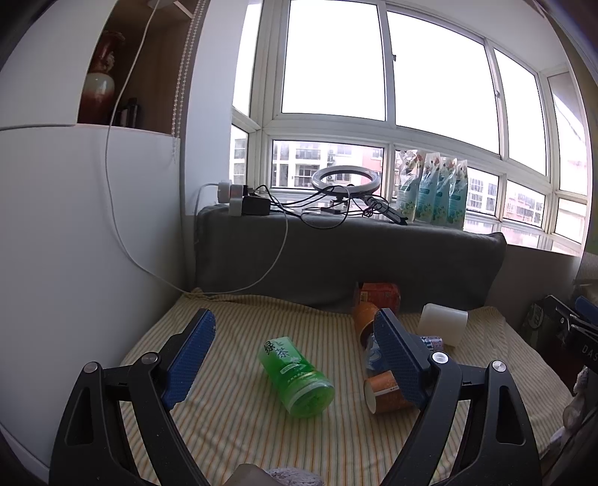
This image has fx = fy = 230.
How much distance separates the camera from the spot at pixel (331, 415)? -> Looks like 24.1 centimeters.
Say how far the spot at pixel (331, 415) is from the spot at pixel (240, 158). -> Roughly 111.7 centimeters.
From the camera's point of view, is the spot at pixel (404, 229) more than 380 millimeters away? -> Yes.
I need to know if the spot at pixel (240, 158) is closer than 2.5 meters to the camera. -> Yes.
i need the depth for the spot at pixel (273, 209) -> The camera is 54.9 centimeters from the spot at pixel (273, 209).
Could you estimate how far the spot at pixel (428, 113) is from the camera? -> 103.6 centimeters, roughly.
